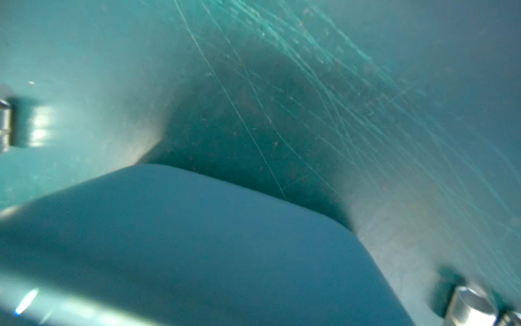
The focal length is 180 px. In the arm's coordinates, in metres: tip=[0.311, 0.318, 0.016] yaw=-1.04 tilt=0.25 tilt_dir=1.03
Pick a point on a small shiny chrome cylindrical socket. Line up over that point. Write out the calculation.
Small shiny chrome cylindrical socket: at (471, 310)
Where the gripper would land: (260, 258)
Error right in the image ≈ 0.098 m
Error up in the image ≈ -0.010 m
Image right, in the arm's axes = (cos(yaw), sin(yaw)) = (cos(-1.04), sin(-1.04)) = (0.506, -0.862)
Image up, in the arm's axes = (-sin(yaw), cos(yaw)) = (0.862, 0.506)
Move = error right * image right + error up * image up = 0.098 * (0.506, -0.862) + (-0.010) * (0.862, 0.506) = (0.041, -0.090) m
Target = tip + move = (0.311, 0.318) + (0.041, -0.090) = (0.352, 0.228) m
Distance to move = sqrt(0.041^2 + (-0.090)^2) = 0.099 m
Lined up before moving (within 0.02 m)? 0.099 >= 0.02, so no
